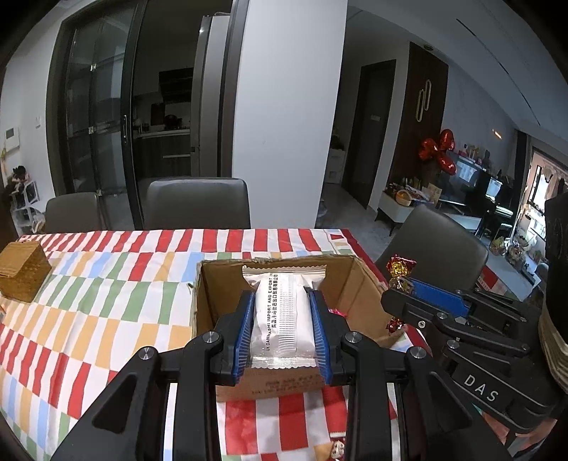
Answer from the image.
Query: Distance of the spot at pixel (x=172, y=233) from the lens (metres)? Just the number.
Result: 0.57
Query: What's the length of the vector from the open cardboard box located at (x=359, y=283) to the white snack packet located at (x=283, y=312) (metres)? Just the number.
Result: 0.24
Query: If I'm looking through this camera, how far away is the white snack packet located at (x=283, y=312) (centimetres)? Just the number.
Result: 10
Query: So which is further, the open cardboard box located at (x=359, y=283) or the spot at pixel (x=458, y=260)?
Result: spot at pixel (x=458, y=260)
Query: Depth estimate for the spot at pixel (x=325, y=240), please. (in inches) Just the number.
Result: 25
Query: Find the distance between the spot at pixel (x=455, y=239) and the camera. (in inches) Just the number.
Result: 22
